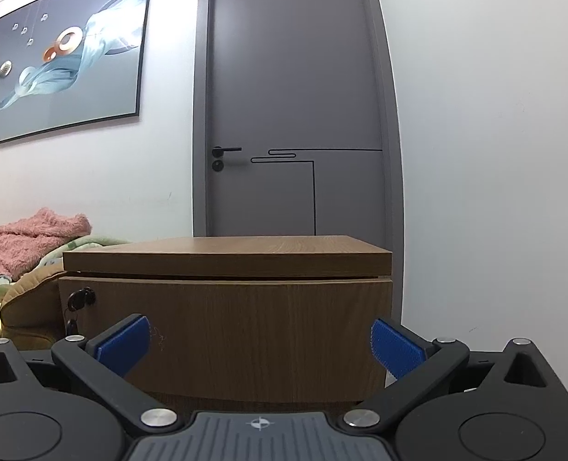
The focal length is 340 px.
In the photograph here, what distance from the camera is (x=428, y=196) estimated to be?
3.820 ft

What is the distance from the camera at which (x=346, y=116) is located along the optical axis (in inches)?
58.93

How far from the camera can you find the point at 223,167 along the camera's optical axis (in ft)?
4.91

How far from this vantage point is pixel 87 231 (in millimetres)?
1027

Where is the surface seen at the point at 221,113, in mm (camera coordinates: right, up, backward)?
(-278, 535, -1486)

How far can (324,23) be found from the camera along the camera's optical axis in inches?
57.91

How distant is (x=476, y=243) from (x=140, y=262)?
0.84 m

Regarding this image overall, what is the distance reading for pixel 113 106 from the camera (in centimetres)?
140.8

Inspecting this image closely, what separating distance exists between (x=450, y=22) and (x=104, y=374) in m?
1.13

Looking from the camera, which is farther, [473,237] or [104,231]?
[104,231]

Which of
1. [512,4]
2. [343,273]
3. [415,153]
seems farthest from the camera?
[415,153]

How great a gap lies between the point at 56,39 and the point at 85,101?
50.8 cm

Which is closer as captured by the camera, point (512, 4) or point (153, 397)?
point (153, 397)

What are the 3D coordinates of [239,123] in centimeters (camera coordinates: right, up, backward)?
(-19.7, 48.2, -149.0)

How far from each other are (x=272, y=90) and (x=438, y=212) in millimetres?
902

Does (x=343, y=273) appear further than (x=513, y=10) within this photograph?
No

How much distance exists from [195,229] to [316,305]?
46.80 inches

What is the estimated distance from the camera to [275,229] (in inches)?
59.66

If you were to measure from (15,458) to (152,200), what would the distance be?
1531 mm

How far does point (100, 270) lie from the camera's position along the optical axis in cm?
36.0

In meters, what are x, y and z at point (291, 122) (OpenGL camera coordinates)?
(0.038, 0.485, -1.495)

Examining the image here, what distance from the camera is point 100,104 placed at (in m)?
1.41

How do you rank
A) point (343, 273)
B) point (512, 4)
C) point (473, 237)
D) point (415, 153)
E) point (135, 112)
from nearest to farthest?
point (343, 273) → point (512, 4) → point (473, 237) → point (415, 153) → point (135, 112)
